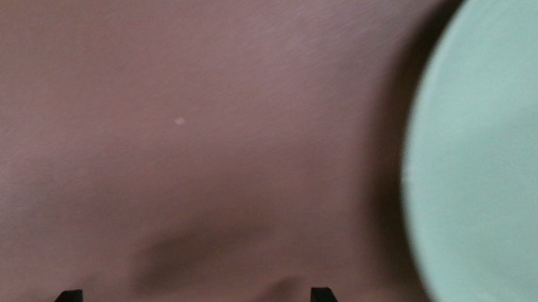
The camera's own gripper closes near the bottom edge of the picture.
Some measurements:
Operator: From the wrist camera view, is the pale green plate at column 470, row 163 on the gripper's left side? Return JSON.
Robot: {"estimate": false}
